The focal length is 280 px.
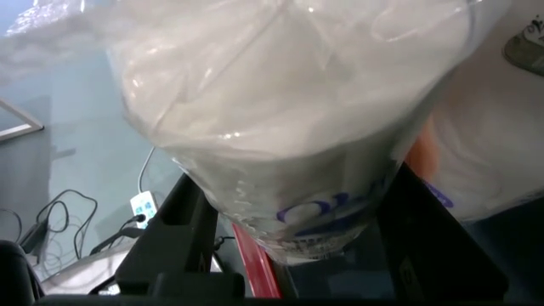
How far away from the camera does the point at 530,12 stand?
79 millimetres

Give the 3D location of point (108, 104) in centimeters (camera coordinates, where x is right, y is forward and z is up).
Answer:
(-79.4, 135.4, 23.2)

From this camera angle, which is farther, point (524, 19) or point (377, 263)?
point (377, 263)

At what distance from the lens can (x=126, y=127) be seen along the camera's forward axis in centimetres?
130.2

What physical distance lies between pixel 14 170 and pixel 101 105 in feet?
1.575

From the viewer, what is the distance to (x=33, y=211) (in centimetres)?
118.6

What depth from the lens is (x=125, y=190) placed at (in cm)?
116.9

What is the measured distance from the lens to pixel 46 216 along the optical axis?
117.2 cm

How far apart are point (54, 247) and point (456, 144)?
142.7 centimetres

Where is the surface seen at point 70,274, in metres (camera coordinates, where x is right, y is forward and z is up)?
(-0.685, 0.948, -0.420)

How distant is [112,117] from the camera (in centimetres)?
132.1

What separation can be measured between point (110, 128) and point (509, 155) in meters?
1.461

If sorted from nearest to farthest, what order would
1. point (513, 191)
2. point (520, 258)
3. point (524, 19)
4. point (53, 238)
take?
point (524, 19), point (513, 191), point (520, 258), point (53, 238)

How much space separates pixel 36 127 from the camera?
1.325 m

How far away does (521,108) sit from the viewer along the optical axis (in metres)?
0.097

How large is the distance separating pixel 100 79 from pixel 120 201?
0.683m

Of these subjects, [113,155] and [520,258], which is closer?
[520,258]

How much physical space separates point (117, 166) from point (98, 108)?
35.1 cm

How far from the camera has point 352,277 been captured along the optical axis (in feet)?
0.609

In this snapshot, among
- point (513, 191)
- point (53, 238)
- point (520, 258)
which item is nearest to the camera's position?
point (513, 191)

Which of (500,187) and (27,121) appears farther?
(27,121)

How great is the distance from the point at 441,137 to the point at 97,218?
1.309 metres

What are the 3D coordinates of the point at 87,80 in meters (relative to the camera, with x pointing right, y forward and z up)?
(-0.950, 1.431, 0.373)
